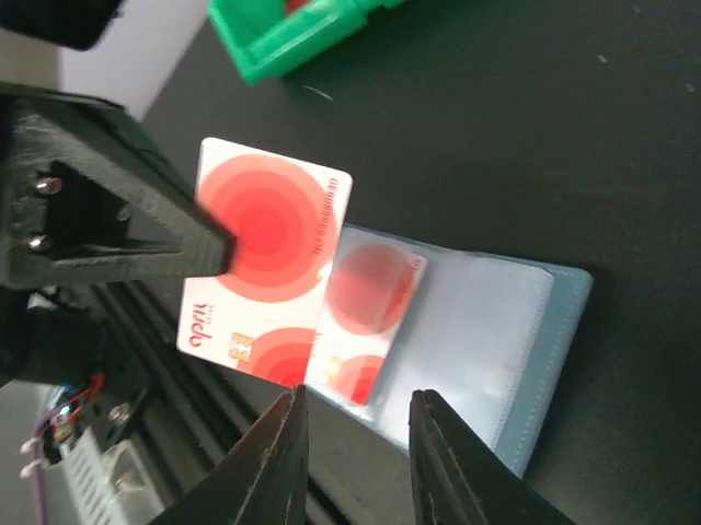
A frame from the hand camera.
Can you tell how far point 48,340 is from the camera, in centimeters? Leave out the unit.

33.7

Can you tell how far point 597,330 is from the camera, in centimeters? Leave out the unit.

18.2

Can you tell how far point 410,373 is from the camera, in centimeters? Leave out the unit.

21.1

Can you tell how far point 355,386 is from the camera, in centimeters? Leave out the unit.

22.5

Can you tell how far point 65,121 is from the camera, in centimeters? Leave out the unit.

13.9

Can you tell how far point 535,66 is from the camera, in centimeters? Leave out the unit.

25.0

